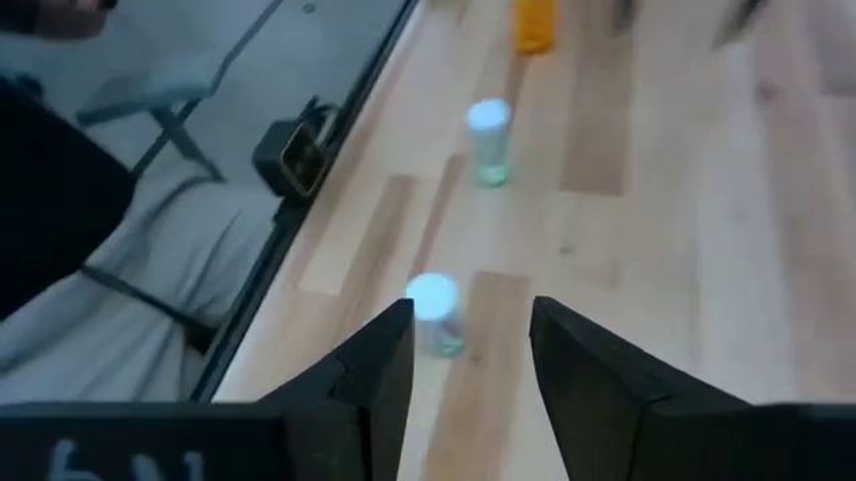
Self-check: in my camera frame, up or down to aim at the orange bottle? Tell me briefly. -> Up, in the image.
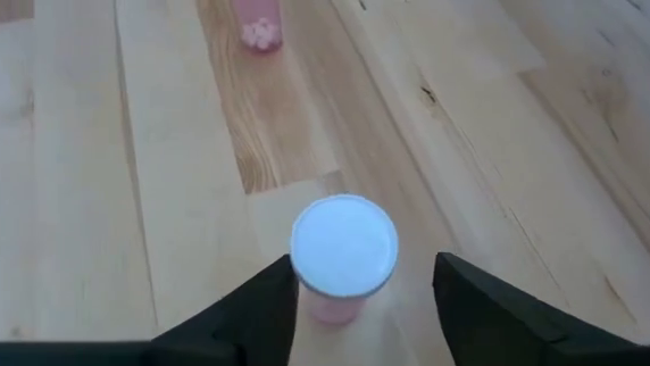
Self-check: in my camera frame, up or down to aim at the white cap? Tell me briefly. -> Up, in the image.
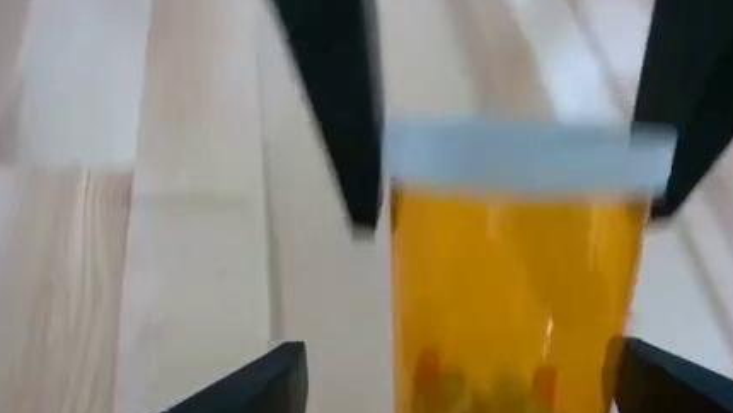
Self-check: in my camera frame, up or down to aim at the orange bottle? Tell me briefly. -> Up, in the image.
